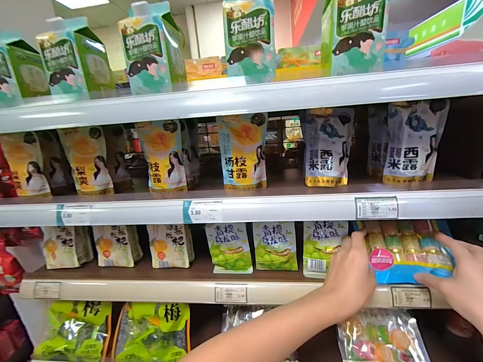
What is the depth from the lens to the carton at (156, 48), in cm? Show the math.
Edges: (144, 1), (161, 93)
Physical size parallel to the image plane ≈ 15.3 cm
Size in pixels = √((161 - 144)² + (93 - 1)²) = 94 px
Focal length ≈ 210 px
Distance = focal length · physical size / size in pixels = 210 · 15.3 / 94 = 34.2 cm
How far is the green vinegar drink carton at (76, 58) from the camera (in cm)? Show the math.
Edges: (60, 17), (82, 99)
Physical size parallel to the image plane ≈ 15.4 cm
Size in pixels = √((82 - 60)² + (99 - 17)²) = 85 px
Distance = focal length · physical size / size in pixels = 210 · 15.4 / 85 = 38.0 cm
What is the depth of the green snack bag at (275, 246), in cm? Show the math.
Edges: (275, 222), (275, 270)
Physical size parallel to the image plane ≈ 9.7 cm
Size in pixels = 270 - 222 = 48 px
Distance = focal length · physical size / size in pixels = 210 · 9.7 / 48 = 42.4 cm
